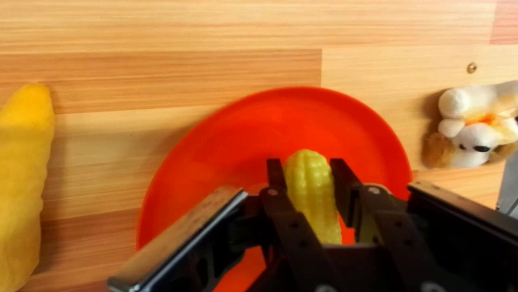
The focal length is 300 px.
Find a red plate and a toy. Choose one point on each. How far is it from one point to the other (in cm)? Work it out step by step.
Red plate: pixel (194, 170), depth: about 19.1 cm
Toy: pixel (477, 130), depth: about 21.3 cm
Difference across the image: about 20.0 cm
Depth difference = 21.3 - 19.1 = 2.2 cm
Total distance = sqrt(difference across the image^2 + depth difference^2) = sqrt(20.0^2 + 2.2^2) = 20.1 cm
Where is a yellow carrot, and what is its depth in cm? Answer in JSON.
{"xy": [22, 170], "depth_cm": 15.0}
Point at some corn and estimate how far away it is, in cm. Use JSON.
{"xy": [312, 191], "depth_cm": 16.0}
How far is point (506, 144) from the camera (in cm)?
22.1
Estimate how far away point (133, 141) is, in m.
0.18
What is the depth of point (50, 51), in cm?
15.6
